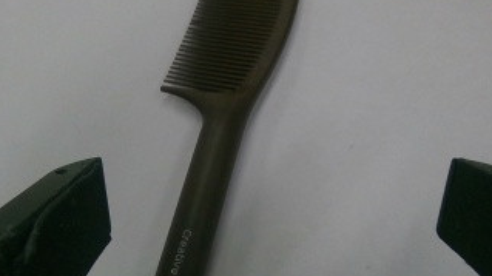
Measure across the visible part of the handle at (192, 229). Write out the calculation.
Physical size ≈ 1.8 cm
Edge pixels: (171, 223), (214, 236)
Size in the image = √((214 - 171)² + (236 - 223)²) = 45 px
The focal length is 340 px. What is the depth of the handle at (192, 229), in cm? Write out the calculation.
Distance from the camera = focal length · physical size / size in the image = 340 · 1.8 / 45 = 13.6 cm
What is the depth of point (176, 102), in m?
0.168
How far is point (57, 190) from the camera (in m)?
0.072
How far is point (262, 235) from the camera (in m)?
0.149
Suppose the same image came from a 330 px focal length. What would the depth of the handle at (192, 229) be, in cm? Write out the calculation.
Distance from the camera = focal length · physical size / size in the image = 330 · 1.8 / 45 = 13.2 cm
